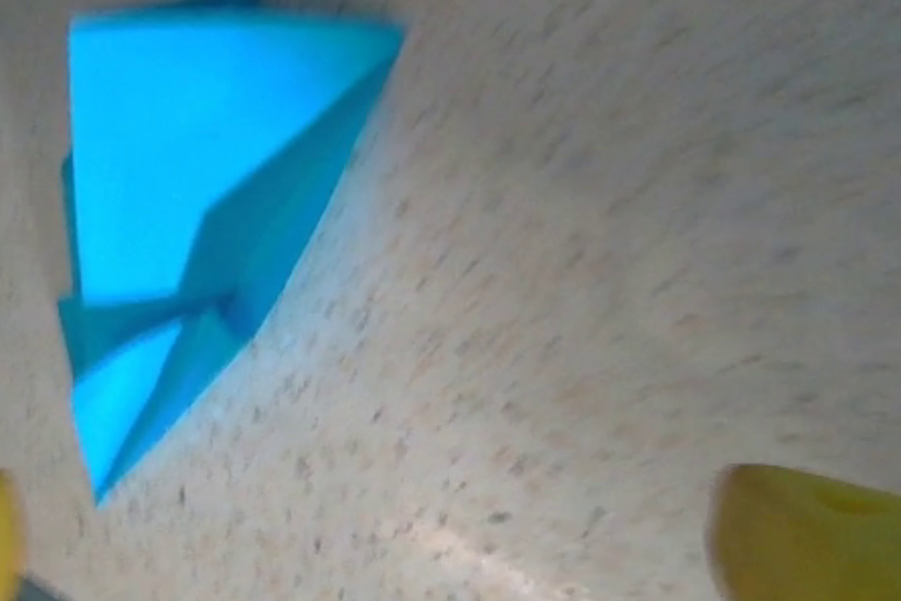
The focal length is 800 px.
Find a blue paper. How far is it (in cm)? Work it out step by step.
Location: (221, 110)
Edge pixels: (64, 176), (285, 280)
Size in pixels = √((285 - 64)² + (280 - 176)²) = 244 px
True size ≈ 7.4 cm
Distance from the camera = focal length × true size / size in pixels = 800 × 7.4 / 244 = 24.3 cm
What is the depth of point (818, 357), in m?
0.170
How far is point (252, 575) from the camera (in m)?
0.262
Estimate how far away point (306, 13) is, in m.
0.261
